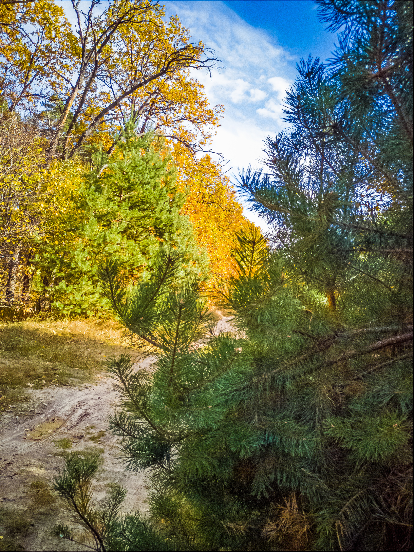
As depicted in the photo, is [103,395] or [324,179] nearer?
[324,179]

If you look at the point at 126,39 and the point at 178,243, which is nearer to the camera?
the point at 178,243

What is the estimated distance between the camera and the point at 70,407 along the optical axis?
5.65 meters

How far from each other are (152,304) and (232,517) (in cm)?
141

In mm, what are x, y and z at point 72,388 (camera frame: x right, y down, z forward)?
(-2766, 2328, 6438)

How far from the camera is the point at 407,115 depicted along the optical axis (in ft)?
3.78

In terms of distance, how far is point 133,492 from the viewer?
3684 millimetres

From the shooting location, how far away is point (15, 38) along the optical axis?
37.4ft

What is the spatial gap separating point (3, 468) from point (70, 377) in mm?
3205

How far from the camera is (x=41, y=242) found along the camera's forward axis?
32.6 feet

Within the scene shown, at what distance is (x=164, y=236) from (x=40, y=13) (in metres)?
9.15

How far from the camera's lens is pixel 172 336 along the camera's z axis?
147 centimetres

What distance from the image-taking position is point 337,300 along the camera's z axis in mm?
1868

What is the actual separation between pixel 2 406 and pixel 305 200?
5.93 metres

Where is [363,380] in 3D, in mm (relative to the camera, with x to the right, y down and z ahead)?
(747, 498, 1487)

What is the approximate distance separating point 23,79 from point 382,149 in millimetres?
15033

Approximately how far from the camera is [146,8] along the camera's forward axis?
1146 centimetres

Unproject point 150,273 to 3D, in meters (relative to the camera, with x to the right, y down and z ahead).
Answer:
(-0.30, -0.01, 1.67)

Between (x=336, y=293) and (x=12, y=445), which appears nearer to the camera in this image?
(x=336, y=293)

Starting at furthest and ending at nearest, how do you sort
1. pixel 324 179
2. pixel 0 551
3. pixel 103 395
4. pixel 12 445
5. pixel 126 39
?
pixel 126 39 > pixel 103 395 > pixel 12 445 > pixel 0 551 > pixel 324 179

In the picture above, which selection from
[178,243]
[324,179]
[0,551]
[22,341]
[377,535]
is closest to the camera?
[377,535]

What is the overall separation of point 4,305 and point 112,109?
10.4 meters

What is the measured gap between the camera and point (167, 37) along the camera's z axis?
12.8 metres
